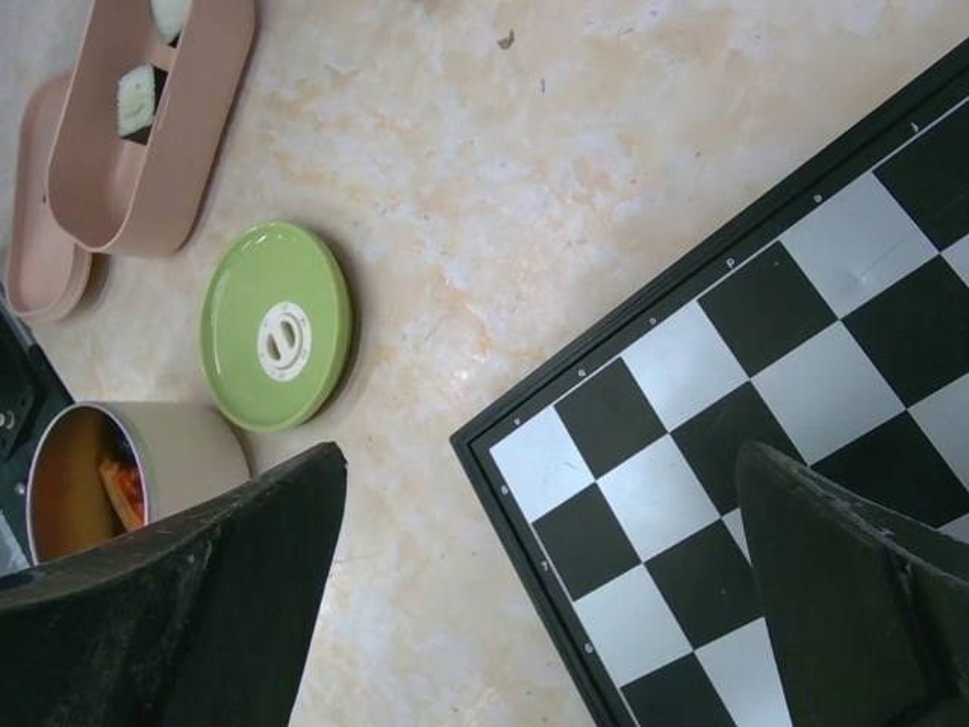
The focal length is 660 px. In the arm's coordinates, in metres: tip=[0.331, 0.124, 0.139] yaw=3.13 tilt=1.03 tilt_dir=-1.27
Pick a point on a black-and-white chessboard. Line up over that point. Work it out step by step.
Black-and-white chessboard: at (924, 324)
Going straight down, the gripper lands at: (671, 445)
Error right in the picture ≈ 0.084 m
Error up in the picture ≈ 0.039 m
Picture right, in the arm's axes = (cos(yaw), sin(yaw)) = (cos(3.13), sin(3.13)) = (-1.000, 0.012)
Picture up, in the arm's axes = (-sin(yaw), cos(yaw)) = (-0.012, -1.000)
Move = error right × picture right + error up × picture up = 0.084 × (-1.000, 0.012) + 0.039 × (-0.012, -1.000) = (-0.084, -0.038) m
Goal = tip + move = (0.331, 0.124) + (-0.084, -0.038) = (0.247, 0.086) m
Distance to move = √((-0.084)² + (-0.038)²) = 0.092 m
Lined up to begin with (within 0.02 m)? 0.092 ≥ 0.02, so no
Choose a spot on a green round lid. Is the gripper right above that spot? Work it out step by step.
Green round lid: at (277, 306)
Going straight down, the gripper lands at: (671, 445)
Error right in the picture ≈ -0.225 m
Error up in the picture ≈ 0.070 m
Picture right, in the arm's axes = (cos(yaw), sin(yaw)) = (cos(3.13), sin(3.13)) = (-1.000, 0.012)
Picture up, in the arm's axes = (-sin(yaw), cos(yaw)) = (-0.012, -1.000)
Move = error right × picture right + error up × picture up = -0.225 × (-1.000, 0.012) + 0.070 × (-0.012, -1.000) = (0.224, -0.073) m
Goal = tip + move = (0.331, 0.124) + (0.224, -0.073) = (0.555, 0.051) m
Distance to move = √(0.224² + (-0.073)²) = 0.236 m
Lined up (within 0.02 m)? 0.236 ≥ 0.02, so no
